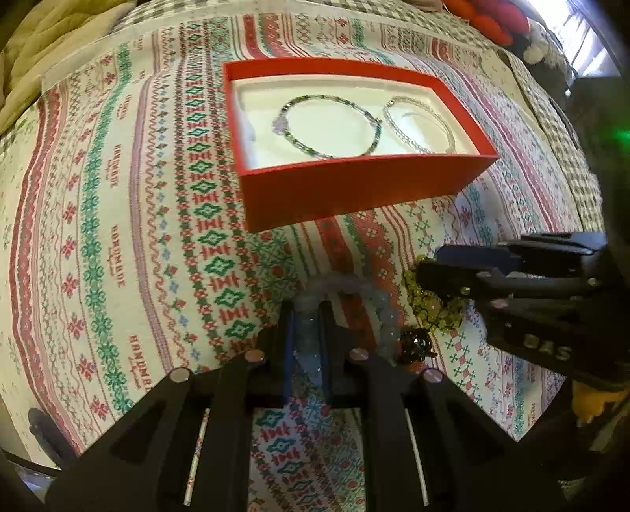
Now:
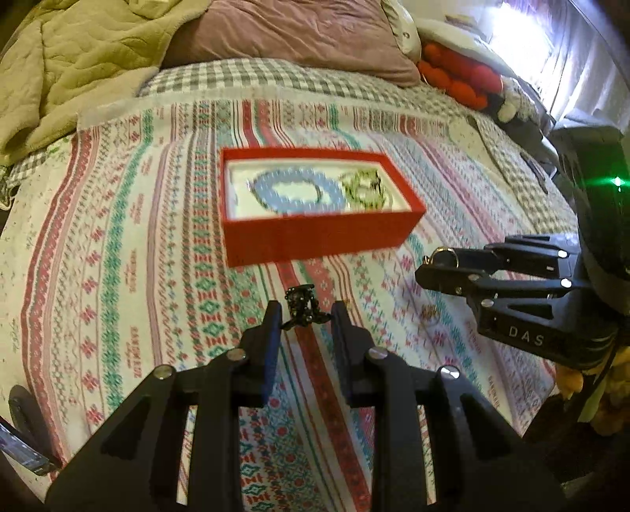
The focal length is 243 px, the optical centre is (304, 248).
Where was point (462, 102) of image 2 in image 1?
[487, 35]
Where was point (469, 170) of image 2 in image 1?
[507, 108]
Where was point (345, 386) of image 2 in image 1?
on the gripper
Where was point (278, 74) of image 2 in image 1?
out of view
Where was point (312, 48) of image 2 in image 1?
out of view
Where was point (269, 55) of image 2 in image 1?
out of view
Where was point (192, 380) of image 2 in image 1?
on the gripper
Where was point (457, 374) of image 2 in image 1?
on the gripper
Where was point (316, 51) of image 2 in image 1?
out of view
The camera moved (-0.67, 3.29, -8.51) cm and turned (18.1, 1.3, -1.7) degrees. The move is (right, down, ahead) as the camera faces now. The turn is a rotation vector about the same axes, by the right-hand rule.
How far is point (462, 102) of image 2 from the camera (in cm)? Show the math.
Same point in image 1: (487, 35)
Lens distortion: too large to triangulate
Estimated depth ~ 68.5 cm
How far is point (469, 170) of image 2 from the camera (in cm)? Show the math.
Same point in image 1: (507, 108)
Lens distortion: too large to triangulate
Estimated depth ~ 39.3 cm
